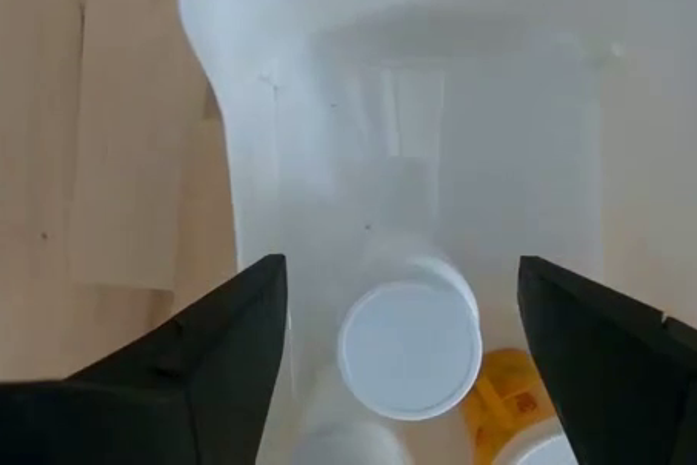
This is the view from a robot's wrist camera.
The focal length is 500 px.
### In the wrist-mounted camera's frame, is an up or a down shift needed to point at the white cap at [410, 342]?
Go down.

